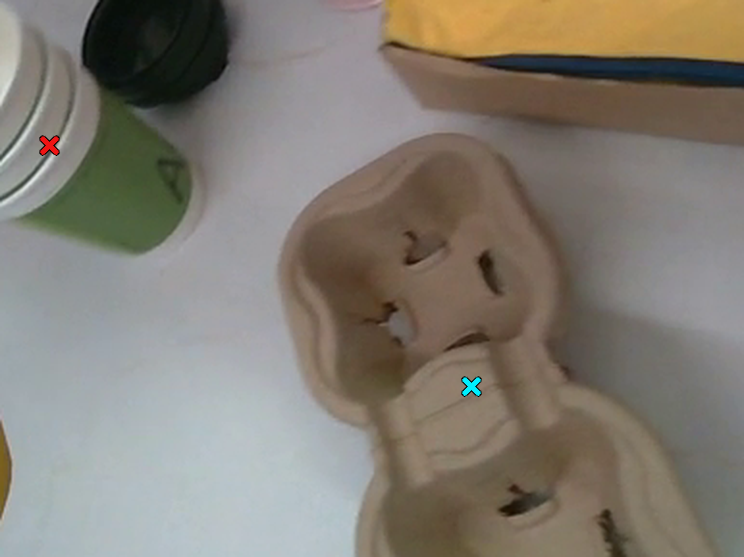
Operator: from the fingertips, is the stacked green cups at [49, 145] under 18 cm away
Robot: No
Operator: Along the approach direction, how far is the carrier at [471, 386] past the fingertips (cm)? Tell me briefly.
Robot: Looks like 13.0 cm.
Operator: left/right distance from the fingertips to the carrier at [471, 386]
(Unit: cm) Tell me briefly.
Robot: About 3.2 cm right.
